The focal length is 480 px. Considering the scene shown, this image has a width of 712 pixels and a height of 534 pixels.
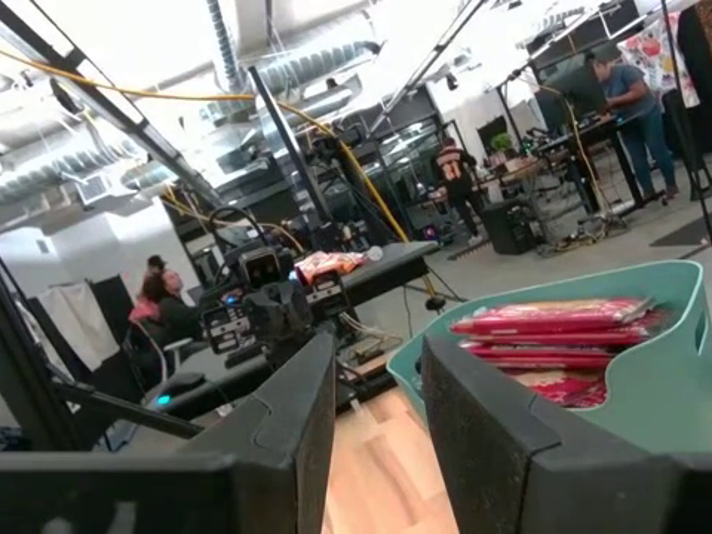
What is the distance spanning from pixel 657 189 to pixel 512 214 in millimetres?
1120

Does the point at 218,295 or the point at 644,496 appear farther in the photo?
the point at 218,295

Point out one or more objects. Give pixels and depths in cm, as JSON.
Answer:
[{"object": "basket", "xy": [660, 373], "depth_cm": 33.3}]

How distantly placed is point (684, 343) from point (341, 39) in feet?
14.394

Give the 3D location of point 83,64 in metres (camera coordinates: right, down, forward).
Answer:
(-1.288, -0.958, 2.198)

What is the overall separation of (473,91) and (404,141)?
886 mm

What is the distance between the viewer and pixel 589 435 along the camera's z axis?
0.062 meters

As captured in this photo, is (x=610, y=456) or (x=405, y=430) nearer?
(x=610, y=456)

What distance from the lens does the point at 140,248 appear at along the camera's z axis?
15.379 ft

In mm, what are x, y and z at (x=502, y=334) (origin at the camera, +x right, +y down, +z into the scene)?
(144, 67, 480)

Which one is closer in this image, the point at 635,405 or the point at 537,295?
the point at 635,405

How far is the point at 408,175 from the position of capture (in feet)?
16.948

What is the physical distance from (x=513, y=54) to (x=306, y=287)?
16.911 feet

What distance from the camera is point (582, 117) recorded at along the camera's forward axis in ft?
11.887

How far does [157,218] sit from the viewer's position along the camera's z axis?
15.476 feet

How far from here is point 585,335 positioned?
428 mm

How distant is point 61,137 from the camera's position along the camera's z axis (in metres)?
3.855

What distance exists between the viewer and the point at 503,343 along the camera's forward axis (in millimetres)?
490
